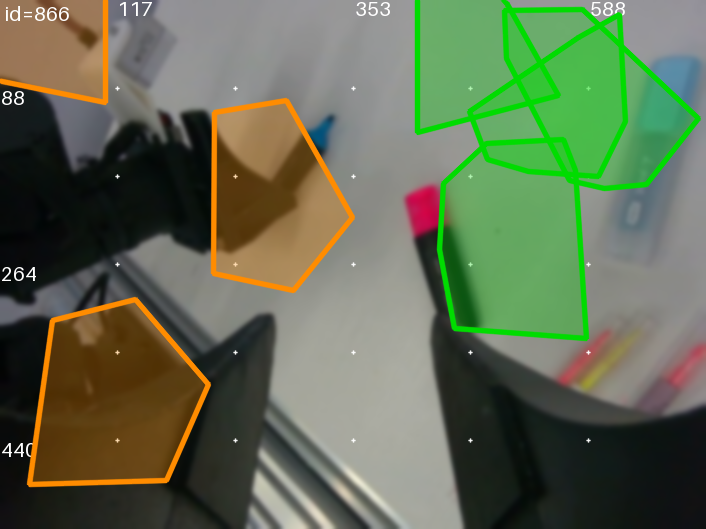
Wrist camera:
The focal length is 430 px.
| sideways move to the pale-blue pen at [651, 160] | right by 16.4 cm |
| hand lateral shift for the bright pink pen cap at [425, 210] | right by 5.0 cm |
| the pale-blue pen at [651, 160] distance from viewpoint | 23.5 cm |
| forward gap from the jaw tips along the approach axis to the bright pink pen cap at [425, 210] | 14.5 cm |
